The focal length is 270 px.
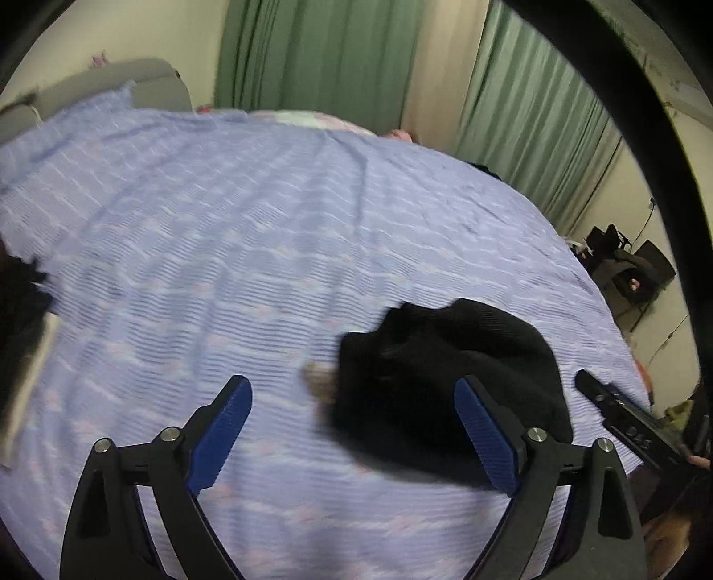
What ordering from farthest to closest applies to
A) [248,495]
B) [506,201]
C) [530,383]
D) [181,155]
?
[506,201] > [181,155] > [530,383] > [248,495]

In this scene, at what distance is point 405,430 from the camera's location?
22.4 cm

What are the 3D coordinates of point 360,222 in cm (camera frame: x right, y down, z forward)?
(1.1, -13.7, 46.0)

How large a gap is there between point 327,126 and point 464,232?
107.8 centimetres

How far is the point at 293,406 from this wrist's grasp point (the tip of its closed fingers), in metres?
0.142

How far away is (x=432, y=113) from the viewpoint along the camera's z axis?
148.5 centimetres

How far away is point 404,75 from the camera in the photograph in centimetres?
133.1

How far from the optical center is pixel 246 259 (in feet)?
1.156

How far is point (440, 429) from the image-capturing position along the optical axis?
0.693 feet

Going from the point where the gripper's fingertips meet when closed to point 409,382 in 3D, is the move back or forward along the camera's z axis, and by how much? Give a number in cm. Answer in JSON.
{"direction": "forward", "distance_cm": 8.5}

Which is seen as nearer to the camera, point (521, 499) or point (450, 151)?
point (521, 499)

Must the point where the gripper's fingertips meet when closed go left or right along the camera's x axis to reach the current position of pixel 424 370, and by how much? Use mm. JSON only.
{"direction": "right", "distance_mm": 57}

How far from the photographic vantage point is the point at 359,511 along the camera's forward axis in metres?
0.188

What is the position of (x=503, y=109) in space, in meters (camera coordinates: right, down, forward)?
(1.044, -1.345, 1.349)

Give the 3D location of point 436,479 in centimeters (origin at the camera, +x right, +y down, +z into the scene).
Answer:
(8.0, 17.1, 21.7)

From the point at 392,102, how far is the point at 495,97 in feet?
2.419

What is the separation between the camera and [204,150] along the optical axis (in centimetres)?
61.7

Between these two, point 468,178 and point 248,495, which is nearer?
point 248,495

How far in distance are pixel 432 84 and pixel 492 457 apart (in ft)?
6.549

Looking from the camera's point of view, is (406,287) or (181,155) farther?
(181,155)

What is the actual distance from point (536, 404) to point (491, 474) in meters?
0.191

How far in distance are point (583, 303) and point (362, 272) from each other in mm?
618

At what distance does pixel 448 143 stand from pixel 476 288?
170.5 centimetres

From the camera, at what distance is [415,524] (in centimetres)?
18.4

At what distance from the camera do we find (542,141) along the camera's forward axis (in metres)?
1.410

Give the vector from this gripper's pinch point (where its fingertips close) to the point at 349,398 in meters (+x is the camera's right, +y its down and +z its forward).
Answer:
(-0.004, 0.049, 0.102)

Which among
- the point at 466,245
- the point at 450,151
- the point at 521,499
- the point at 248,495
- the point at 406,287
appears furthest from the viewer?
the point at 450,151
